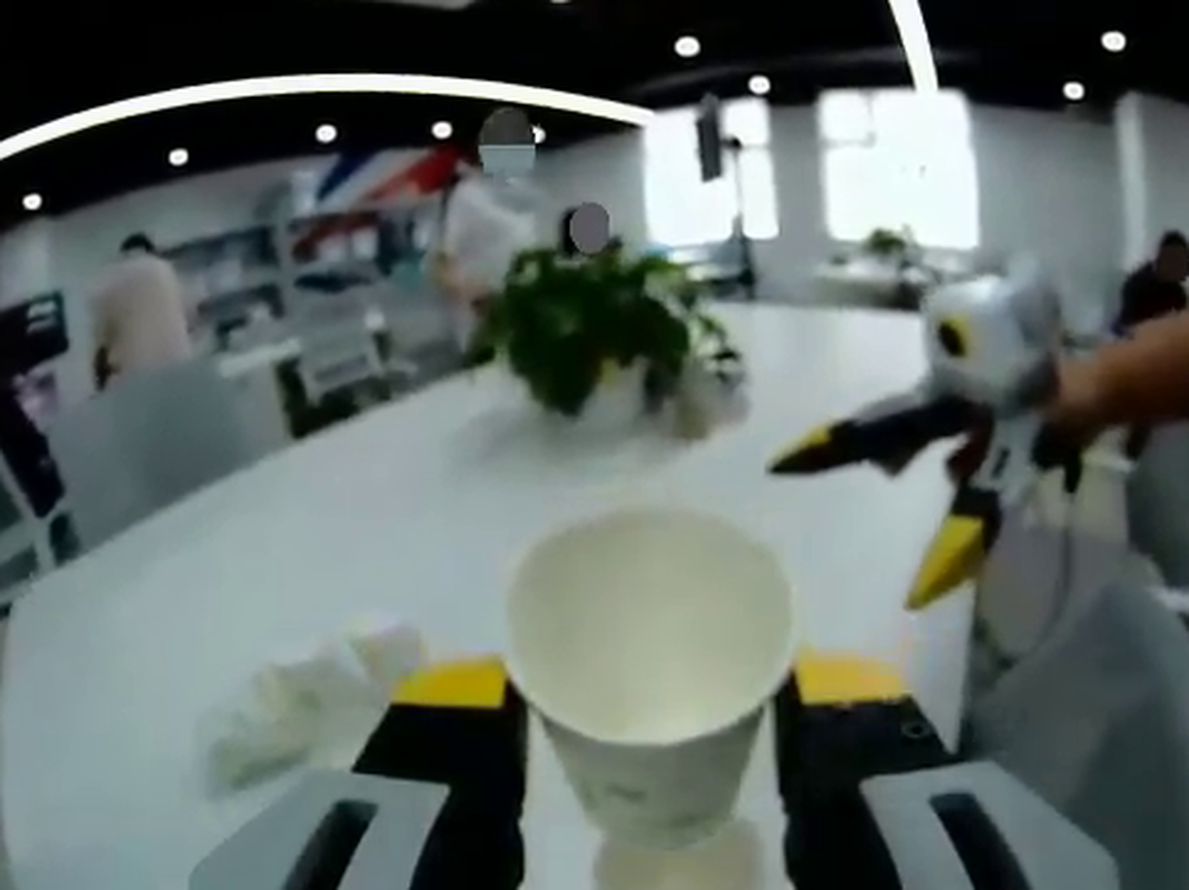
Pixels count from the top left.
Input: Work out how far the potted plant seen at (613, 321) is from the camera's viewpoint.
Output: 708 mm
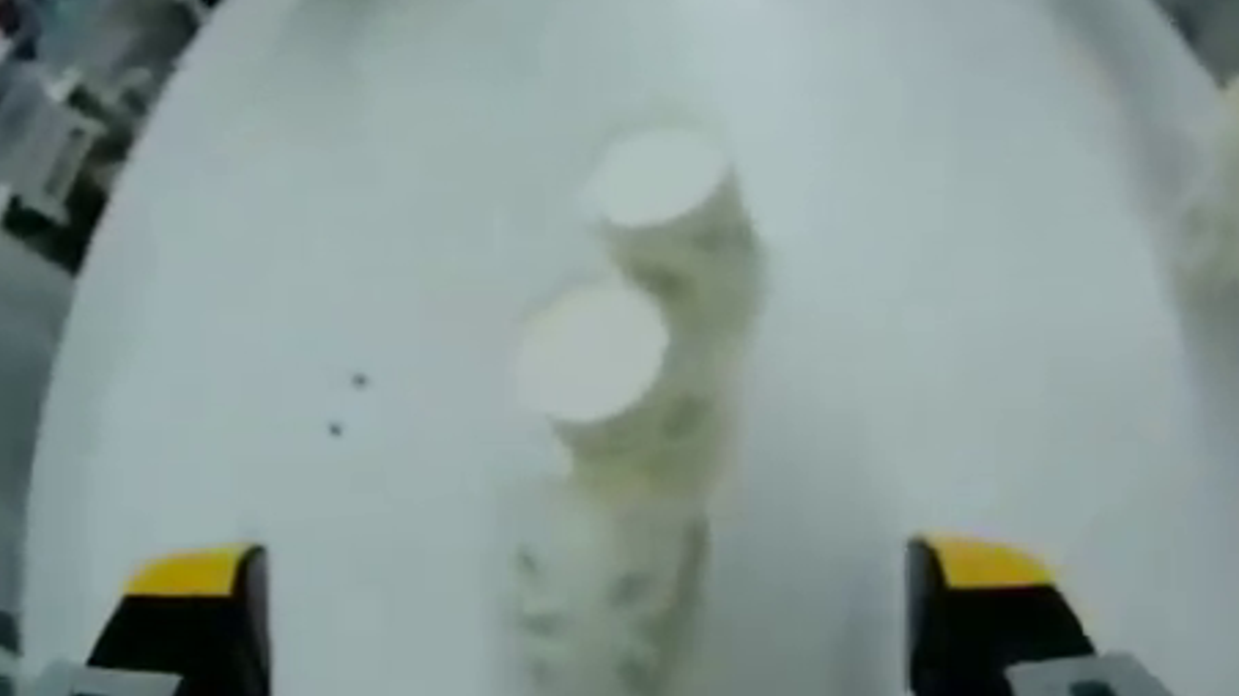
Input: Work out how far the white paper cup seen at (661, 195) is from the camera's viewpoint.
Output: 194 mm
